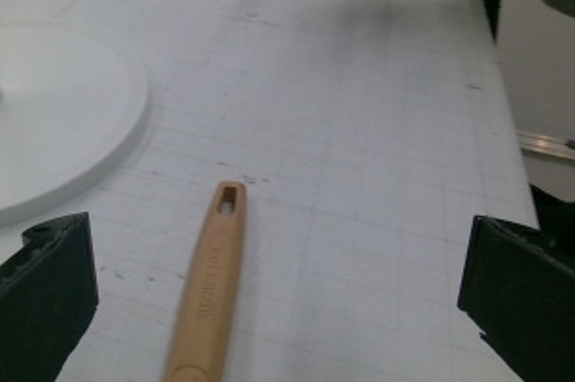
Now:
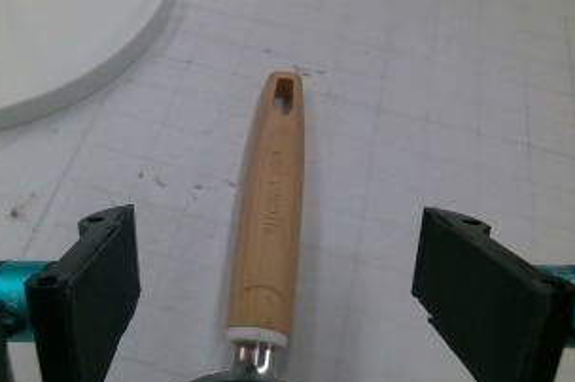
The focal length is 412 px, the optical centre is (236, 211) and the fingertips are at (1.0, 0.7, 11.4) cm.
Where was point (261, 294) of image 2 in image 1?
[190, 372]
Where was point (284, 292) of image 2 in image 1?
[210, 371]
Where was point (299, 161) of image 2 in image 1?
[236, 256]
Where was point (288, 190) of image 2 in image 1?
[222, 280]
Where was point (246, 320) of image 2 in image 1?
out of view
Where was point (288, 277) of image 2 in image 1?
[215, 357]
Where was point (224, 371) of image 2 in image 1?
out of view
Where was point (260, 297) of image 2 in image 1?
[188, 376]
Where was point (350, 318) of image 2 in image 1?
out of view
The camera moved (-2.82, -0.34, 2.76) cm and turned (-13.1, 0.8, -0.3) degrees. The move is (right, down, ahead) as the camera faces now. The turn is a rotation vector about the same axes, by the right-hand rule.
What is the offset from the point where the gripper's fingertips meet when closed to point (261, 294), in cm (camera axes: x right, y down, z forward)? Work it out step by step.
Same point in image 1: (190, 372)
Lens distortion: small
With the camera's turn undone = (190, 372) rotated by (13.1, -0.8, 0.3) degrees = (186, 271)
Parallax in x = 186 − 261 = -75 px
Pixels from centre = 186 − 236 = -50 px
Depth = (focal length × move right − pixels from centre × move ahead) / parallax = (412 × (-2.82) − (-50) × 2.76) / (-75) = (-1161.84 − (-138)) / (-75) = -1023.84 / (-75) = 13.7 cm
Right of the camera = (x − centre x) × depth / focal length = (261 − 236) × 13.7 / 412 = 0.8 cm
Down from the camera = (y − centre y) × depth / focal length = (294 − 211) × 13.7 / 412 = 2.8 cm
Offset = (right, down, depth) − fingertips = (0.8, 2.8, 13.7) − (1.0, 0.7, 11.4) = (-0.2, 2.1, 2.3) cm
Is that point where the fingertips would close? no
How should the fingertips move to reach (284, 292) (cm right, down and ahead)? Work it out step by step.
Same point in image 1: (210, 371)
Lens distortion: small
With the camera's turn undone = (210, 371) rotated by (13.1, -0.8, 0.3) degrees = (205, 270)
Parallax in x = 205 − 284 = -79 px
Pixels from centre = 205 − 236 = -31 px
Depth = (focal length × move right − pixels from centre × move ahead) / parallax = (412 × (-2.82) − (-31) × 2.76) / (-79) = (-1161.84 − (-85.56)) / (-79) = -1076.28 / (-79) = 13.6 cm
Right of the camera = (x − centre x) × depth / focal length = (284 − 236) × 13.6 / 412 = 1.6 cm
Down from the camera = (y − centre y) × depth / focal length = (292 − 211) × 13.6 / 412 = 2.7 cm
Offset = (right, down, depth) − fingertips = (1.6, 2.7, 13.6) − (1.0, 0.7, 11.4) = (0.6, 2.0, 2.2) cm
Is that point where the fingertips would close? no
